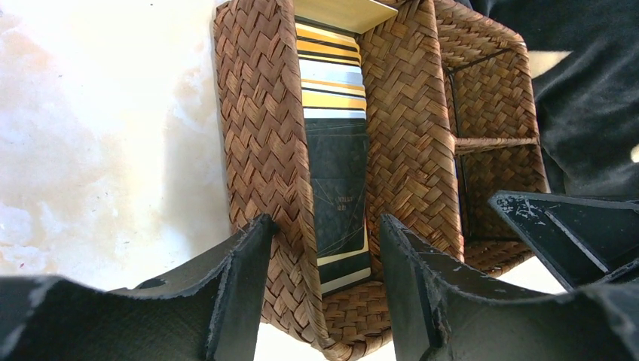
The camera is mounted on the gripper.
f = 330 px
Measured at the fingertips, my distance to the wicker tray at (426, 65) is 4.9 in.
